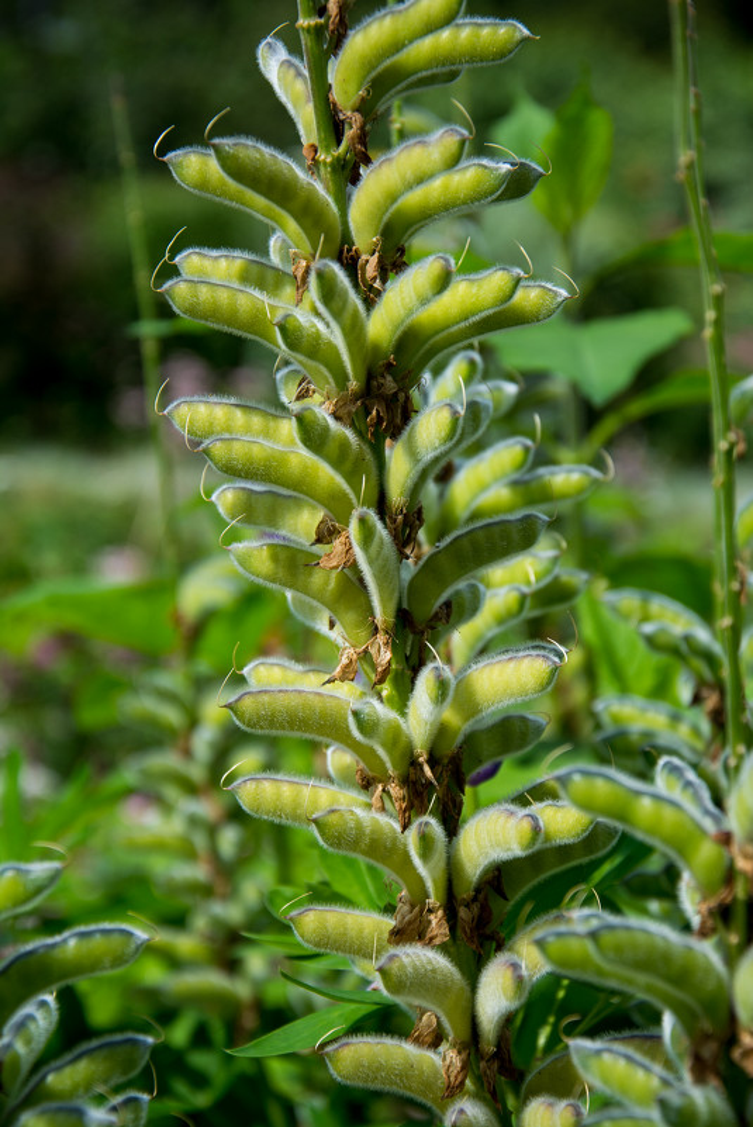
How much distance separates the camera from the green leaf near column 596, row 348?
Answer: about 601 millimeters
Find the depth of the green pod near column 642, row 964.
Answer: about 322 millimeters
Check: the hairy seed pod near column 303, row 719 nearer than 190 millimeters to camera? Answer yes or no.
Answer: no
